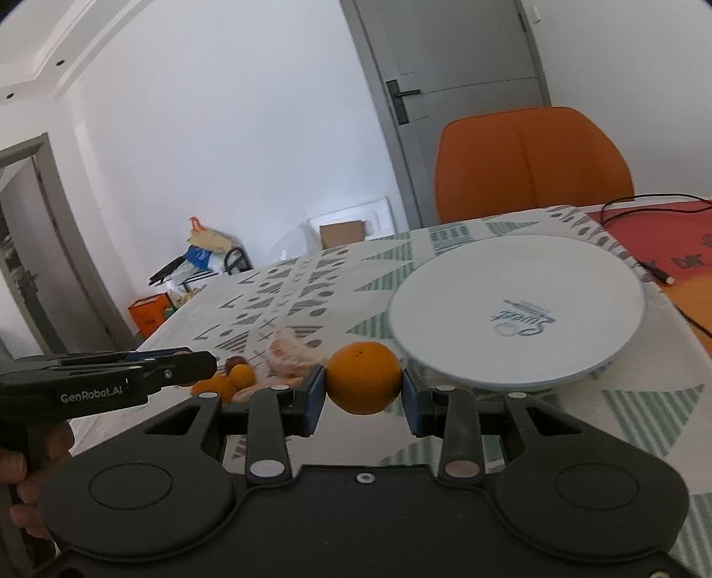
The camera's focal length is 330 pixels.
Q1. Camera distance of pixel (531, 432)?
A1. About 0.07 m.

Q2. How far into the scene is pixel (523, 77), counting from the camera?
A2. About 1.24 m.

Q3. Estimate how far pixel (378, 122) lies from pixel (523, 77) in the physical scene.
A3. About 0.78 m.

Q4. Checking: how far is pixel (390, 387) from my camera right now?
A4. About 0.13 m.

Q5. Determine whether pixel (488, 130) or pixel (378, 122) is closer to the camera.
A5. Pixel (488, 130).

